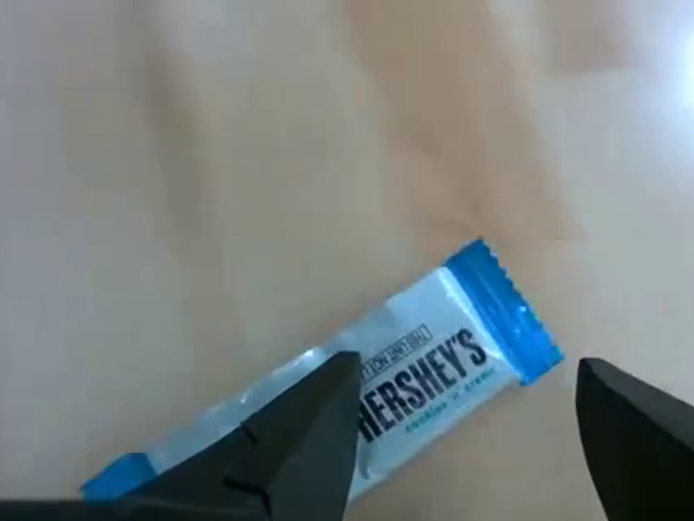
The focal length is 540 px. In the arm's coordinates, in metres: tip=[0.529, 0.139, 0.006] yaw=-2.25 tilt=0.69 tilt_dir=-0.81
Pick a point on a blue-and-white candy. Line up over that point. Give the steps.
Blue-and-white candy: pixel (398, 391)
Going straight down, the gripper lands at: (482, 388)
Offset right in the picture: about -0.017 m
Offset up in the picture: about -0.002 m
Picture right, in the arm's axes = (cos(yaw), sin(yaw)) = (cos(-2.25), sin(-2.25)) = (-0.628, -0.778)
Picture up, in the arm's axes = (-sin(yaw), cos(yaw)) = (0.778, -0.628)
Move = offset right * picture right + offset up * picture up = -0.017 * (-0.628, -0.778) + (-0.002) * (0.778, -0.628) = (0.009, 0.014) m
Goal = tip + move = (0.529, 0.139) + (0.009, 0.014) = (0.538, 0.153) m
Distance to move = sqrt(0.009^2 + 0.014^2) = 0.017 m
Lined up already (within 0.02 m)? 0.017 < 0.02, so yes
